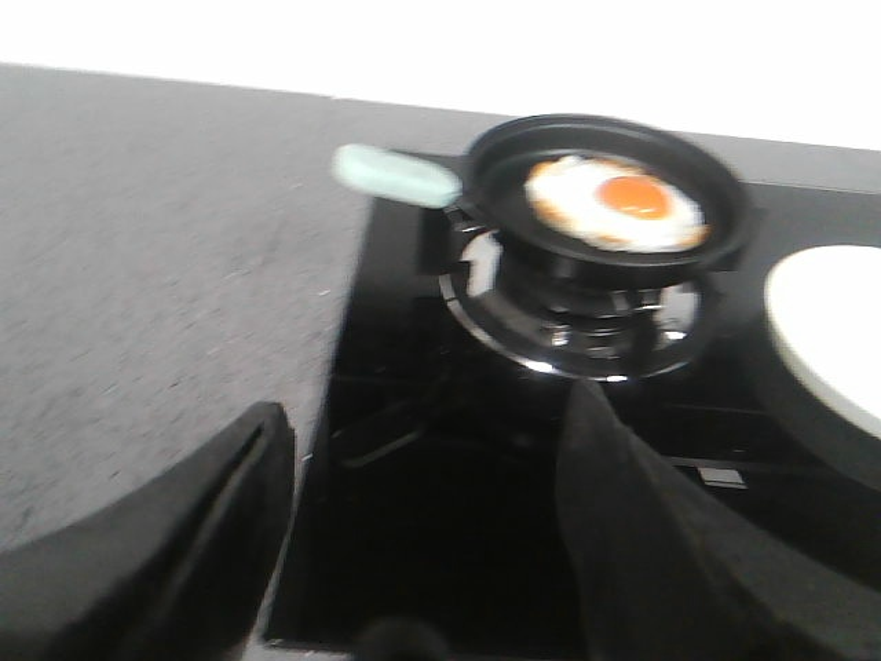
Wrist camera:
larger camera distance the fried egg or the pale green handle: The fried egg
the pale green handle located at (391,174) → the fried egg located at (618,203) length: 0.147 metres
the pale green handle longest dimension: 0.065 metres
